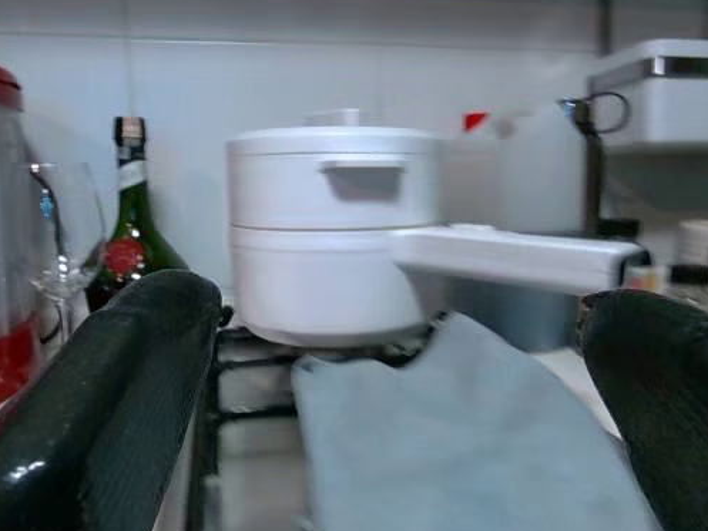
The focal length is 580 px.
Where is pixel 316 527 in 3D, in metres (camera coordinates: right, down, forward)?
(-0.014, 0.099, 0.220)

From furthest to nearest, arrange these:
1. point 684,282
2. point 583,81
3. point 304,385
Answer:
1. point 583,81
2. point 684,282
3. point 304,385

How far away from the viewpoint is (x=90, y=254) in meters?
0.503

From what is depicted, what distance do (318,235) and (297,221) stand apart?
1.9 cm

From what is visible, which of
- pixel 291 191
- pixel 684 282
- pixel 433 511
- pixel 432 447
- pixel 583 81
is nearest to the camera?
pixel 433 511

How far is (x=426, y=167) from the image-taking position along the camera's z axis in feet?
1.451

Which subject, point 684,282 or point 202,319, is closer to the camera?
point 202,319

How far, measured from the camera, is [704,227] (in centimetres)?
60.9

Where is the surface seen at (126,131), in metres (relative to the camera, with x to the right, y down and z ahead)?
(-0.205, -0.121, 0.515)

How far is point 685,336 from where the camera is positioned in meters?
0.074

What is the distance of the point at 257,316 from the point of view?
1.480 feet

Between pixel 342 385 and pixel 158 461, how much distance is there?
10.87 inches

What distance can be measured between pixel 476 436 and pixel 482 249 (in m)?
0.150

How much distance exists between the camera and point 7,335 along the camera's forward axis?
46.2 cm

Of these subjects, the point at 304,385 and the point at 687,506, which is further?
the point at 304,385

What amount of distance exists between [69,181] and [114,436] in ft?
1.663

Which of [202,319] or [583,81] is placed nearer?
[202,319]

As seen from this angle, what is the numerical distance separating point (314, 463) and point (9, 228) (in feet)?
1.126

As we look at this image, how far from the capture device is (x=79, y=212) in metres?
0.516

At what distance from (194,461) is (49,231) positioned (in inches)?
11.15

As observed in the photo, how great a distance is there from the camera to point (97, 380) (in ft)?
0.206

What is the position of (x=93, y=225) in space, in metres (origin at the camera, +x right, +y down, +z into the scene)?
(-0.234, -0.036, 0.517)

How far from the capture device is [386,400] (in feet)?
1.064
